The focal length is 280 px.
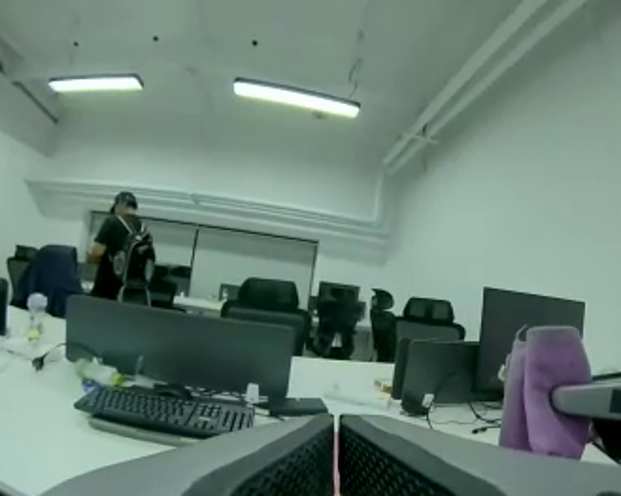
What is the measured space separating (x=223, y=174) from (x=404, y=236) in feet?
7.978

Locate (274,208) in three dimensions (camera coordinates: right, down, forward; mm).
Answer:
(-437, -485, 3473)

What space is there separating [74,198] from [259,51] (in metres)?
3.228

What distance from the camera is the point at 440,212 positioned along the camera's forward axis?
9.013ft

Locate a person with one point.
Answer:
(119, 248)

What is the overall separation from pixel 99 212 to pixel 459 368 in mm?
4781

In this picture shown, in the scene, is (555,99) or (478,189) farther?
(478,189)

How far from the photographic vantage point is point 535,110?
5.195 ft

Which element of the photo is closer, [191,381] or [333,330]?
[191,381]

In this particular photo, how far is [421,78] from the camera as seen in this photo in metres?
2.650

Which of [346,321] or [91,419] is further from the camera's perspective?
[346,321]

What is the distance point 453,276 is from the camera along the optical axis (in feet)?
7.695

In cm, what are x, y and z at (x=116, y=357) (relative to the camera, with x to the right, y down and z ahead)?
(-65.3, 34.8, 81.7)

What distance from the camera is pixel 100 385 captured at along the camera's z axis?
65.0 cm

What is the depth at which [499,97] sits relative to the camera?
1.992 metres

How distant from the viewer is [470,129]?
2.377m

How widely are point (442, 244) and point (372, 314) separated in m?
0.986

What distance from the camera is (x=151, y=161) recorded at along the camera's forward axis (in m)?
3.539
